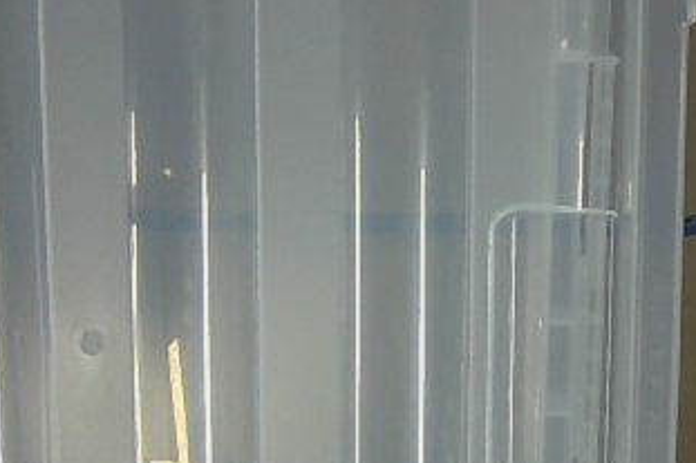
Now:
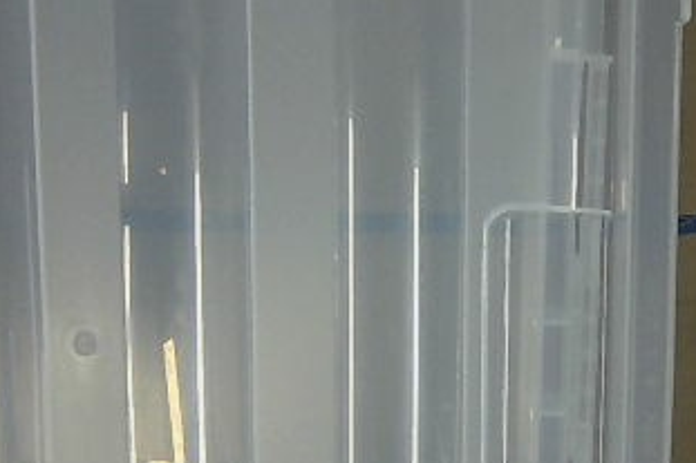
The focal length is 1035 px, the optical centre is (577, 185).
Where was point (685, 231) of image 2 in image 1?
[690, 232]
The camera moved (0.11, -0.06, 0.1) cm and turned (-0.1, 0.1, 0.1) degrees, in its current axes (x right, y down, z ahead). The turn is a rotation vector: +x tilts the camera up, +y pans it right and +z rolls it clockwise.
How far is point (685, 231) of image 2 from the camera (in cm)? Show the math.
Same point in image 1: (690, 232)
Lens distortion: small
With the camera's turn undone = (690, 232) rotated by (0.1, -0.1, -0.1) degrees = (688, 230)
Parallax in x = 688 - 685 = 3 px, too small to triangulate
Depth ~ 47.7 cm
